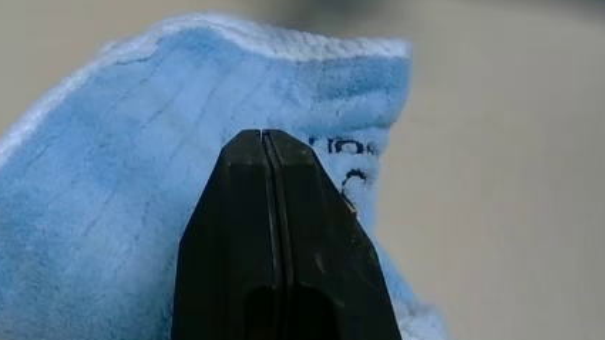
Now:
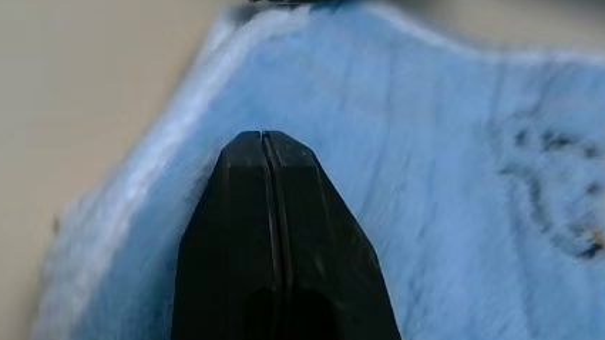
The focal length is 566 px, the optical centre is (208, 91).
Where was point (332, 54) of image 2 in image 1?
[176, 61]
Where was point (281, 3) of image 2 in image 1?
moved
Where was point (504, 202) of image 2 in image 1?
hidden
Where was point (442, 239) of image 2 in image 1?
hidden
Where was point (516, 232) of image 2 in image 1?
hidden
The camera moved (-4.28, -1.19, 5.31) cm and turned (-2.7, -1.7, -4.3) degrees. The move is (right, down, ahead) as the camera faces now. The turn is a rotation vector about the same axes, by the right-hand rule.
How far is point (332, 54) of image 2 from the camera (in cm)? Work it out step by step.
Match in image 1: (176, 61)
Lens distortion: small
Corrected for the turn = (176, 61) rotated by (2.7, 1.7, 4.3) degrees = (196, 33)
Shift in x = 196 - 332 = -136 px
Pixels from centre = 196 - 208 = -12 px
Depth = (focal length · move right - pixels from centre · move ahead) / shift = (566 · (-4.28) - (-12) · 5.31) / (-136) = (-2422.48 - (-63.72)) / (-136) = -2358.76 / (-136) = 17.3 cm
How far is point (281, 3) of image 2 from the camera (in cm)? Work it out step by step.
Match in image 1: it moved, so can't triangulate
Estimated depth ≈ 20.0 cm
